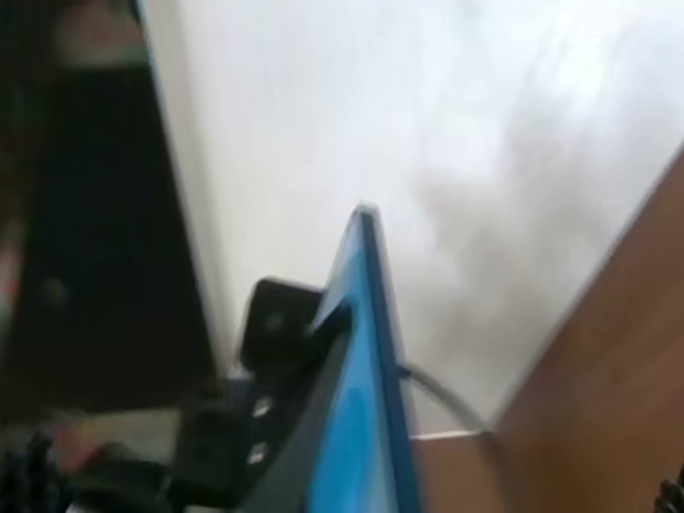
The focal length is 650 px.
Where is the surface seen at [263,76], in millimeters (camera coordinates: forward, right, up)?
(408, -49, 114)

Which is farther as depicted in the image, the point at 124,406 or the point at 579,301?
the point at 124,406

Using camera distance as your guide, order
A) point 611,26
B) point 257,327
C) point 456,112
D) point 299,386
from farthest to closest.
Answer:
1. point 456,112
2. point 611,26
3. point 257,327
4. point 299,386

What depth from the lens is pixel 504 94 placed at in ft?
1.42

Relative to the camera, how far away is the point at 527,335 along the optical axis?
2.462 ft

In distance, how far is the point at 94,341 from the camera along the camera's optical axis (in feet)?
2.88

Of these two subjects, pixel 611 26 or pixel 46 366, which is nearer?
pixel 611 26

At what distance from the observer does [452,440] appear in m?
1.01

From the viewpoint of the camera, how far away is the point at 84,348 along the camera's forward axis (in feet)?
2.87

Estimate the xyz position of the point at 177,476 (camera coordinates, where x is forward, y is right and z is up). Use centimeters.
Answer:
(24.9, -6.2, -8.3)

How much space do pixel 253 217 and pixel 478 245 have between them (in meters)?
0.20

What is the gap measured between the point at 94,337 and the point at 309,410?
0.73 m

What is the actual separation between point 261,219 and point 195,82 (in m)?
0.15

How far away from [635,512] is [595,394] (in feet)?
0.37

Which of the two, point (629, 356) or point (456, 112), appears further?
point (629, 356)

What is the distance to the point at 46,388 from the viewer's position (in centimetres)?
87.2

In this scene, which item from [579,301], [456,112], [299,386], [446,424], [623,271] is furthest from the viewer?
[446,424]

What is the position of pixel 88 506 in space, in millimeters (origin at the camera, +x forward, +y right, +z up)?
(304, -116, -114)

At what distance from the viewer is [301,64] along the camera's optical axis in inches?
15.81

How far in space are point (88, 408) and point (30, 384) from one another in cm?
8.2

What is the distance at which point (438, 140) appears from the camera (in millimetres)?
467

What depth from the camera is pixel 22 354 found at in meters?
0.88

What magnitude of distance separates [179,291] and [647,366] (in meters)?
0.59
